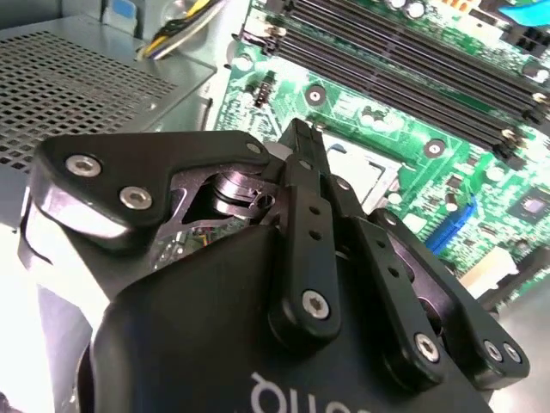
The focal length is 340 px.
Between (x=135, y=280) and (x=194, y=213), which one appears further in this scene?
(x=194, y=213)

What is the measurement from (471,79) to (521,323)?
0.198m

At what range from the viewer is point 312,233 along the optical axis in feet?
0.304

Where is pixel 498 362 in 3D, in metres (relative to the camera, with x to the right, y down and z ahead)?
(0.057, 0.040, 0.086)

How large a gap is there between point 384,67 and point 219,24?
92 millimetres

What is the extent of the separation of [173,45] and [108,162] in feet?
0.399

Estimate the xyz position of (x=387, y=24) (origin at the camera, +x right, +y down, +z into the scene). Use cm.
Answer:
(5.4, -8.5, 15.9)

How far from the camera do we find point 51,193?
0.070m

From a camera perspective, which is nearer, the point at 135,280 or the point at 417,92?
the point at 135,280

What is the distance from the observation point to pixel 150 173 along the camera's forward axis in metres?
0.085

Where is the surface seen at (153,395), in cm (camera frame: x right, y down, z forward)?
(-1.8, 2.8, 5.0)

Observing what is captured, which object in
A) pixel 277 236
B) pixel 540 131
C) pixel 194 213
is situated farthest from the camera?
pixel 540 131

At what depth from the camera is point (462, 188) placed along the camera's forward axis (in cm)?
20.6

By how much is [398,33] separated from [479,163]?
9.0 centimetres

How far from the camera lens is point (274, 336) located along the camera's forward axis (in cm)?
6.8

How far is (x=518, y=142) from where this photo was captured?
0.171m

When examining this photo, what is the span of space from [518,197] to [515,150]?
4.4cm

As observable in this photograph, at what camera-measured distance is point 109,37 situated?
0.615ft

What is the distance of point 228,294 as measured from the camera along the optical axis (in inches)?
2.79

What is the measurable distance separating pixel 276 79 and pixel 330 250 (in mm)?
130

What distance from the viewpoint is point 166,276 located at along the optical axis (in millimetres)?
68

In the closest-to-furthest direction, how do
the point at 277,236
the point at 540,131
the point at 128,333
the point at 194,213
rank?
the point at 128,333, the point at 277,236, the point at 194,213, the point at 540,131

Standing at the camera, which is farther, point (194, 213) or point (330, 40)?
point (330, 40)
